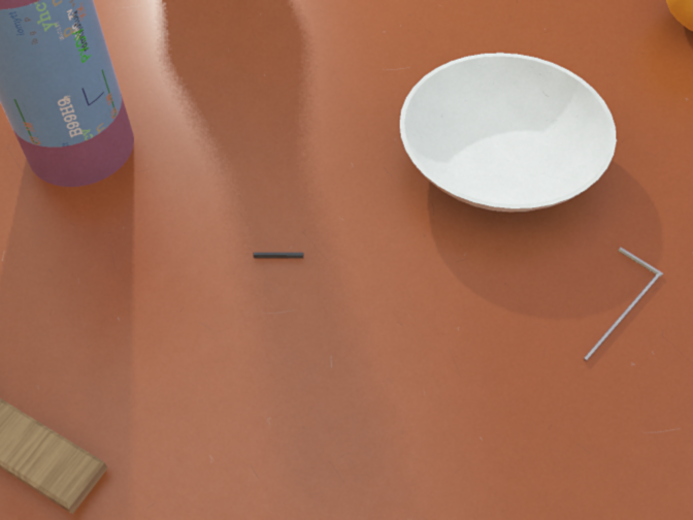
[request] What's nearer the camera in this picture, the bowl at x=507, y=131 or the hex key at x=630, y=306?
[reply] It's the hex key.
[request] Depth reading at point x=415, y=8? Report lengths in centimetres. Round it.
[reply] Somewhere near 70 centimetres.
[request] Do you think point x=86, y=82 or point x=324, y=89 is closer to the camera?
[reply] Point x=86, y=82, I think.
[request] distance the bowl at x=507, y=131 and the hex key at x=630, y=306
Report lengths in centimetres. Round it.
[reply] Just about 16 centimetres.
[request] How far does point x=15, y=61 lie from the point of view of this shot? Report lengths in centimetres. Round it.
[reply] Roughly 50 centimetres from the viewpoint.
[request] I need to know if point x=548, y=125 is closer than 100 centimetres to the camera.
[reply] yes
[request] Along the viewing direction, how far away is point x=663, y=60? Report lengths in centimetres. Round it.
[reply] About 66 centimetres from the camera.
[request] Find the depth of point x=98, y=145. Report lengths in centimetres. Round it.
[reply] Close to 58 centimetres.
